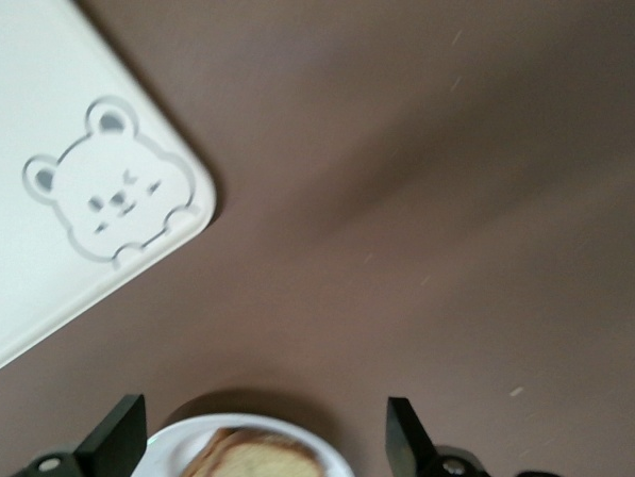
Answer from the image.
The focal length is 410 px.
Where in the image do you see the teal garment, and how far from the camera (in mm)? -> I don't see the teal garment anywhere in the frame.
